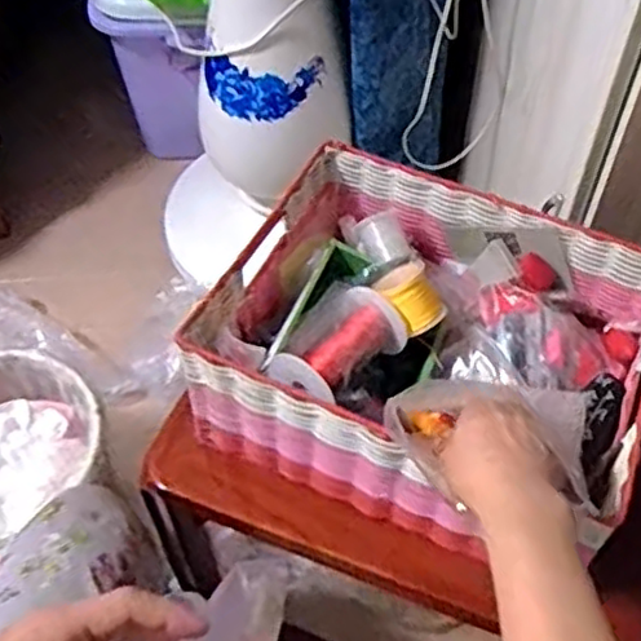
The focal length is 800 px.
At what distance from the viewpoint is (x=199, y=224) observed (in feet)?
4.641

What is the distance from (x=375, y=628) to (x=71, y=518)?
0.588 metres

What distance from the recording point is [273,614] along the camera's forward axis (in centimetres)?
64.8

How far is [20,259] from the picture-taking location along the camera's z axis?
154.0 cm

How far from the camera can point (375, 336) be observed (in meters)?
0.660

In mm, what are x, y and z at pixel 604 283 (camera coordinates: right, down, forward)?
(266, -35, 725)

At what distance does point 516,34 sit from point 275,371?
25.46 inches

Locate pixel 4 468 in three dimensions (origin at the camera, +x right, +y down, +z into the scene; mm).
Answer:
(-365, 167, 1026)

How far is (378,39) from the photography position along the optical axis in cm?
108.6

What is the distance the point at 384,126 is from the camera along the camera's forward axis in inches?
48.35

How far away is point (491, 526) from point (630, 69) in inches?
19.37

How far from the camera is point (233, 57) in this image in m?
1.078

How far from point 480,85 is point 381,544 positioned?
75.2 centimetres

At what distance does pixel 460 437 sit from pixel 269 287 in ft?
0.979

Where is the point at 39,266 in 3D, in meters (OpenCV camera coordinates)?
(-0.505, -0.107, 1.537)

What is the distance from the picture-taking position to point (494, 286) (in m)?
0.716

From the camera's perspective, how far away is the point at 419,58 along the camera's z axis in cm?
114.1
